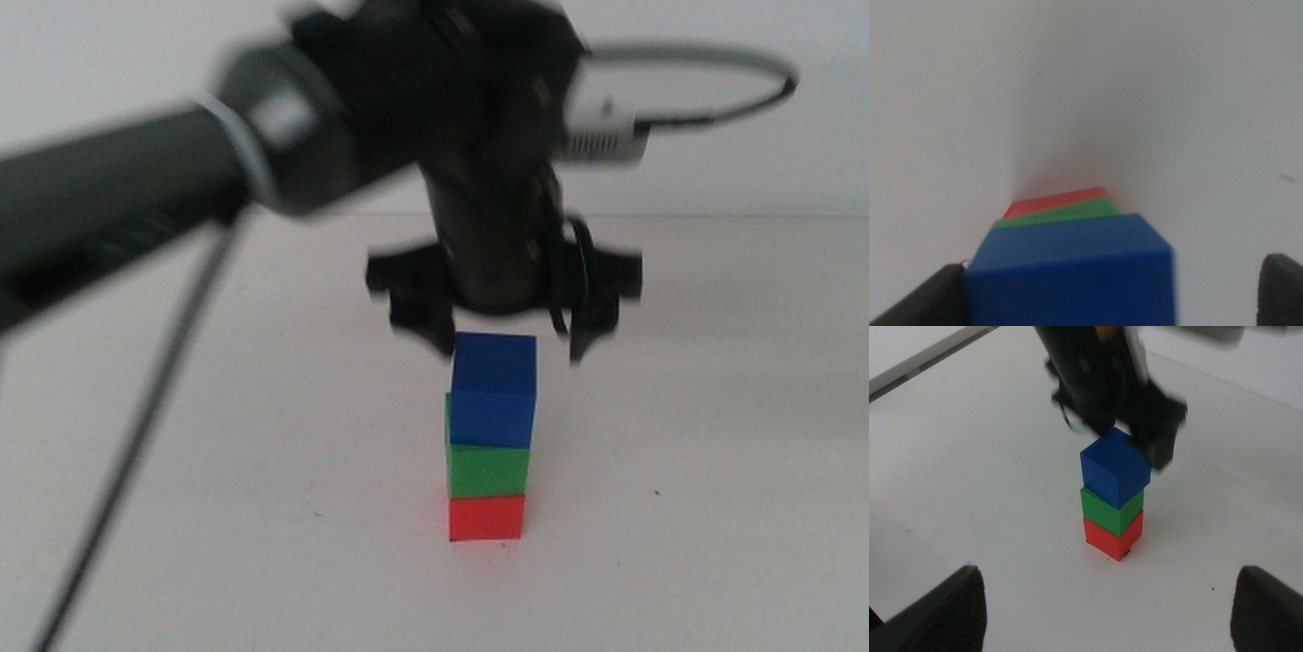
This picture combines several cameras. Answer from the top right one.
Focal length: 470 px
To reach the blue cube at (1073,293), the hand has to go left.
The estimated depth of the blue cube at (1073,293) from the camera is 12.4 cm.
